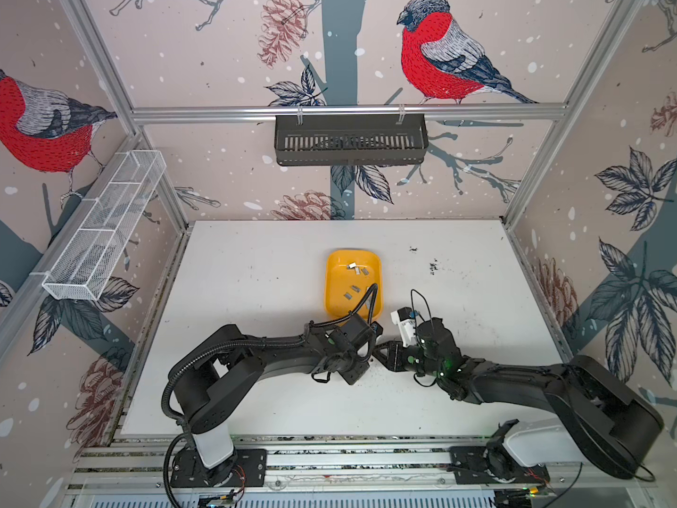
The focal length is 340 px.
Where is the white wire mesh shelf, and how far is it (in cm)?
(104, 221), 80.6 cm
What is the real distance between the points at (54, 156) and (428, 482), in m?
1.06
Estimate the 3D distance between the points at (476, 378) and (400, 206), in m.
0.72
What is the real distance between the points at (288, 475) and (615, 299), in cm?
84.1
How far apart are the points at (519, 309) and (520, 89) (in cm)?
61.2
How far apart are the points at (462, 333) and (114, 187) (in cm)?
99.1
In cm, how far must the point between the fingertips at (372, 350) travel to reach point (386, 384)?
9.4
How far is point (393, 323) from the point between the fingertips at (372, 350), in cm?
9.8
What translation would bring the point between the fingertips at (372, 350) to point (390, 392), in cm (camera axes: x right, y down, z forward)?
4.4, 10.2, -1.0
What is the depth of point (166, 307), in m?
1.02
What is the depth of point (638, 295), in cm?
73.0
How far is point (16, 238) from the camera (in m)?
0.63
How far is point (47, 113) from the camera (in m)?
0.70
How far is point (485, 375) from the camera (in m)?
0.61
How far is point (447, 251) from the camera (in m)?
1.15
